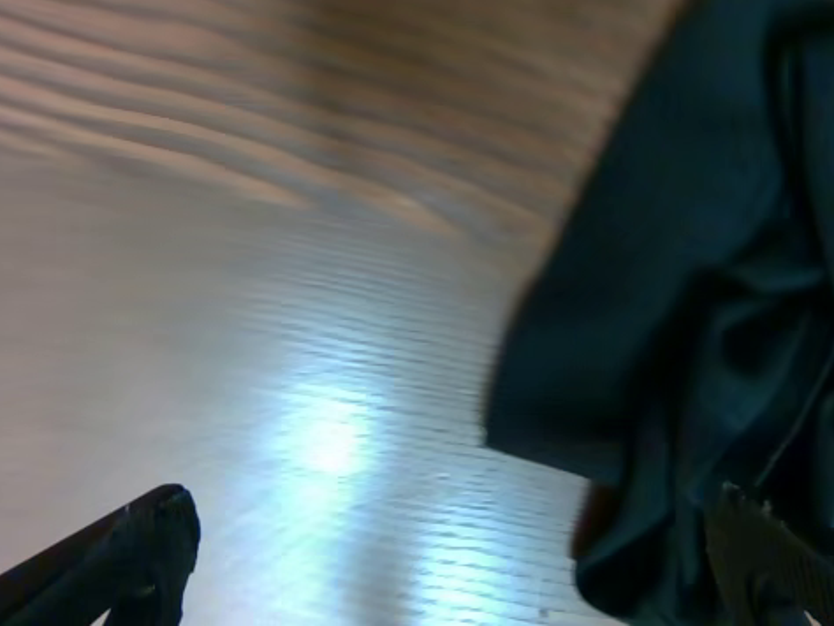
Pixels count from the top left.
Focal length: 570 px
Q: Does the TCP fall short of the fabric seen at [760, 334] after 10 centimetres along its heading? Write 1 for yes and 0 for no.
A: 1
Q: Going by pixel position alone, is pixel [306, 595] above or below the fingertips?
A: below
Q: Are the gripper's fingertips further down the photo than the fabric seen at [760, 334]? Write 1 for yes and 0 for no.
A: 1
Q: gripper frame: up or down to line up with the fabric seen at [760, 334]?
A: down
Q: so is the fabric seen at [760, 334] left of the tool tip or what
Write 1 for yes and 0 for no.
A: 0
